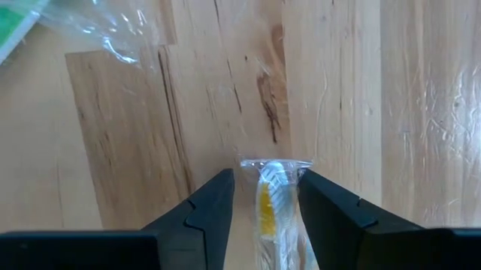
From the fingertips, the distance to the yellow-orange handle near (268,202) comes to 1.2 cm.
